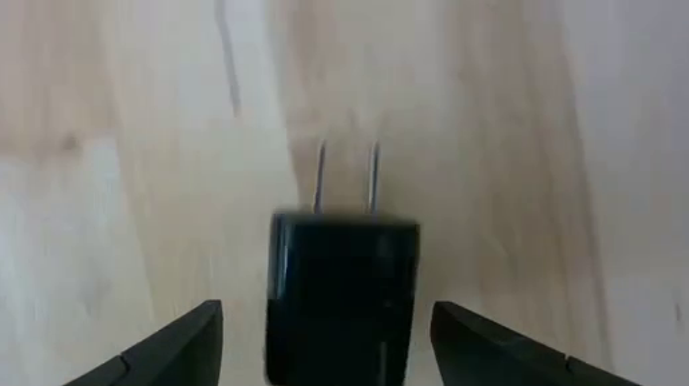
I need to line up with the small black cube at pixel column 341, row 318. How far sideways? Use a full sentence. -> Compared with the fingertips, the small black cube at pixel column 341, row 318 sits off to the side by 0.2 centimetres to the right.
Can you tell how far the small black cube at pixel column 341, row 318 is from the camera? Use a full sentence. -> The small black cube at pixel column 341, row 318 is at a depth of 10.1 centimetres.
